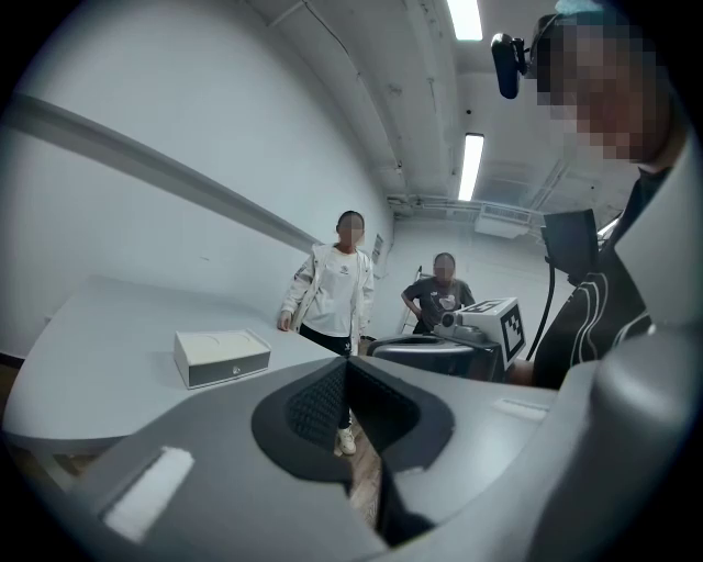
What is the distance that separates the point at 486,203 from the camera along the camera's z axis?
7.284 feet

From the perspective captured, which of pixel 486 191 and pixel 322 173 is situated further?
pixel 486 191

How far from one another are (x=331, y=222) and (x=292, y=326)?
50.63 inches

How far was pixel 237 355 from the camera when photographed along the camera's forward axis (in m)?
0.356

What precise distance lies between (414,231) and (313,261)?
127.13 inches

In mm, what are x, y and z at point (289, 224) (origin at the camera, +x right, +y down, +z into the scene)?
(-535, -482, 1342)

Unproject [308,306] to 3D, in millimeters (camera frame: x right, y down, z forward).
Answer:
(-257, 158, 956)

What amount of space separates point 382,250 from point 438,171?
5.989 ft

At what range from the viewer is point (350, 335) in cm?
102.3

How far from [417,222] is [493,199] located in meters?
1.656

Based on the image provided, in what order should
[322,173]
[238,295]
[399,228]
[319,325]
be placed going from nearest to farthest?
[319,325] → [238,295] → [322,173] → [399,228]

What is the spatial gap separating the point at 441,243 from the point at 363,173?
2230mm

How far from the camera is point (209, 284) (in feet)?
3.158

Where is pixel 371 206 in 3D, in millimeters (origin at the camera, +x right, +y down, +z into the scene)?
(337, -1220, 2610)

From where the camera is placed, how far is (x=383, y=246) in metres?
3.405

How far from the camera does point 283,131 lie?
1000 millimetres

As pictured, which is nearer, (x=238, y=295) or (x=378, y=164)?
(x=238, y=295)

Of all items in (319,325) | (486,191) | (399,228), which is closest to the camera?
(319,325)

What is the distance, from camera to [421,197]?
2.670m

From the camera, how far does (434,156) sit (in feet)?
6.489

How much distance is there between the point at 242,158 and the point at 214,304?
0.951 metres

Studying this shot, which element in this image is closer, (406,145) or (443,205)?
(406,145)

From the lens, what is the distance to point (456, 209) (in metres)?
2.739
